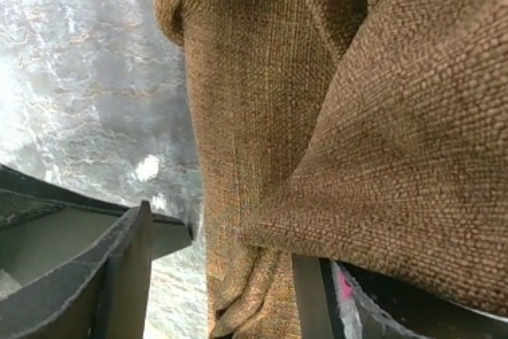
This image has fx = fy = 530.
[INFO] left or right from the gripper to the cloth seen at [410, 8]: right
